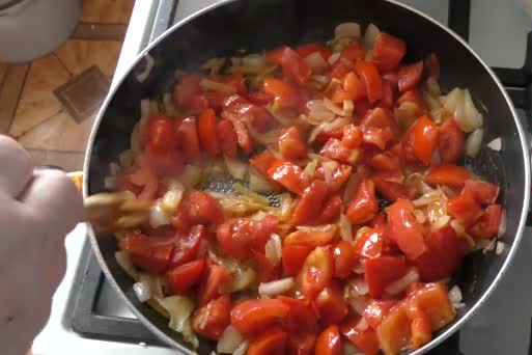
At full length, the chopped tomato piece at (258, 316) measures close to 1.5 inches.
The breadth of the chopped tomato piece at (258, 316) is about 0.8 inches.
